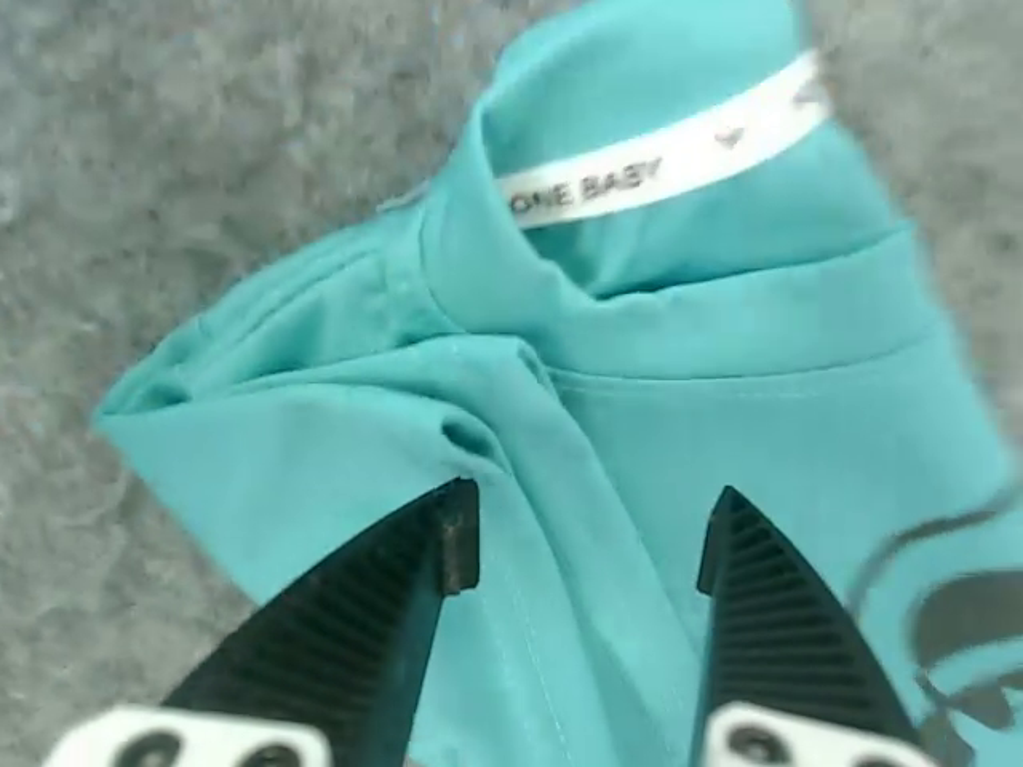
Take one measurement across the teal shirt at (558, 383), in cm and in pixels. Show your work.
True span ≈ 15.7 cm
Edge pixels: (117, 383), (975, 383)
Span in the image = 975 - 117 = 858 px
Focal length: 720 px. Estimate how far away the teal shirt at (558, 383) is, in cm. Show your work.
Depth = focal length × true span / span in the image = 720 × 15.7 / 858 = 13.2 cm
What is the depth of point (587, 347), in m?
0.122
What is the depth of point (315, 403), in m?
0.117
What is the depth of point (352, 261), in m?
0.116
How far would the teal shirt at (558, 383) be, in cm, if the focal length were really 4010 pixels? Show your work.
Depth = focal length × true span / span in the image = 4010 × 15.7 / 858 = 73.4 cm
